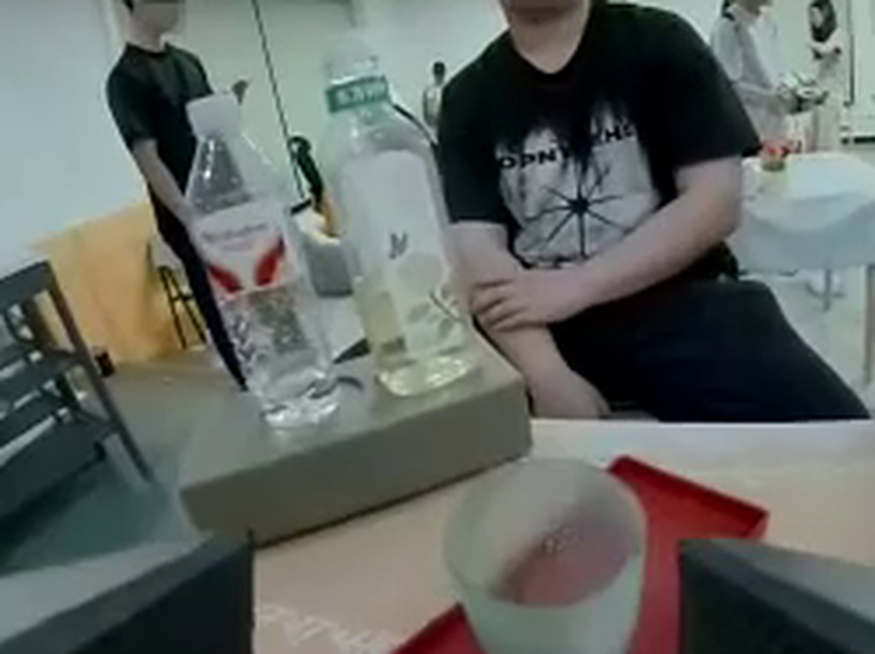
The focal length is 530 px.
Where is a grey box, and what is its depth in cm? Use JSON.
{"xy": [267, 484], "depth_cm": 31.3}
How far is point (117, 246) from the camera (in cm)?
276.2
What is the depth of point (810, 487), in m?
0.275
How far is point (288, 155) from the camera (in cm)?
417.5
